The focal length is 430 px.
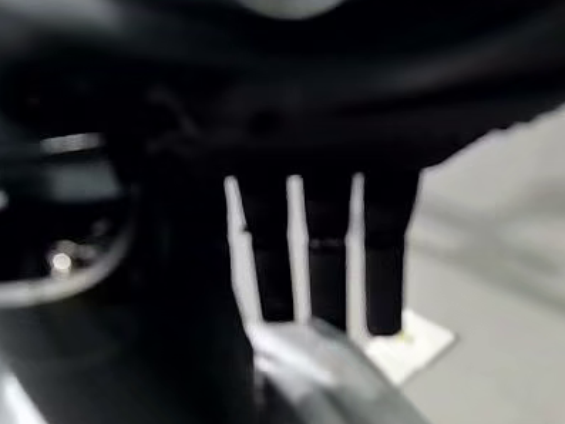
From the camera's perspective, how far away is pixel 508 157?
0.455 metres

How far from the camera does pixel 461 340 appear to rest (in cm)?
58.0

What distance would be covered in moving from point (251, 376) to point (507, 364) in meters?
0.649

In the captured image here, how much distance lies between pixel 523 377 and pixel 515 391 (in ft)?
0.108

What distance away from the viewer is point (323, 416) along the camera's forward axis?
0.305 feet

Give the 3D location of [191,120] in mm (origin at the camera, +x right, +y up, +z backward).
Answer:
(-11, 11, -57)

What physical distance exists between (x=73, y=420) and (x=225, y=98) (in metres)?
0.050

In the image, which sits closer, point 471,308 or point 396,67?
point 396,67

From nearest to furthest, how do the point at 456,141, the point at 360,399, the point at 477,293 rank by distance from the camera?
the point at 456,141
the point at 360,399
the point at 477,293

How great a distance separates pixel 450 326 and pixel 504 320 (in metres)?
0.071

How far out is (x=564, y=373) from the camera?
0.582 m

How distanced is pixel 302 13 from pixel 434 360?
0.649 metres

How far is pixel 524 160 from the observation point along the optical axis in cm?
45.4

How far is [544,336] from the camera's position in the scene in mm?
556

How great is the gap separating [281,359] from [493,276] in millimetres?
502

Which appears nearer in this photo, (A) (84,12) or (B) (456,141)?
(A) (84,12)

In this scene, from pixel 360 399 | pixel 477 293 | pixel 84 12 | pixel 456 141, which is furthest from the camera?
pixel 477 293

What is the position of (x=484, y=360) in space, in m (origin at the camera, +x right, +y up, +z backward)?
(0.299, -0.219, -0.593)

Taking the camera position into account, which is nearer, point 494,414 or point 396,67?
point 396,67

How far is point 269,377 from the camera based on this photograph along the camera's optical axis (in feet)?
0.323

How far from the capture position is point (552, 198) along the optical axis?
18.37 inches

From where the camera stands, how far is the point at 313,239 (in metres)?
0.126

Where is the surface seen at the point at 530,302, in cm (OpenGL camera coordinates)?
(32.5, -11.8, -53.3)
